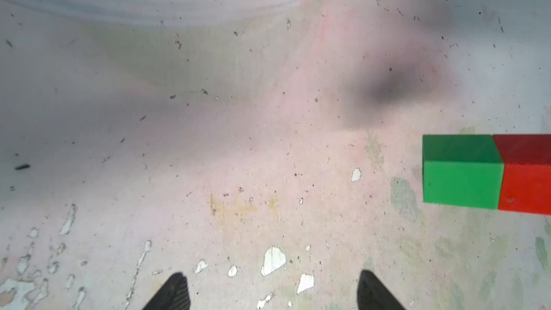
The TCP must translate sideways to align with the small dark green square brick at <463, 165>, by 4 inches to the right.
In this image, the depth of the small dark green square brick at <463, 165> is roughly 6 inches.
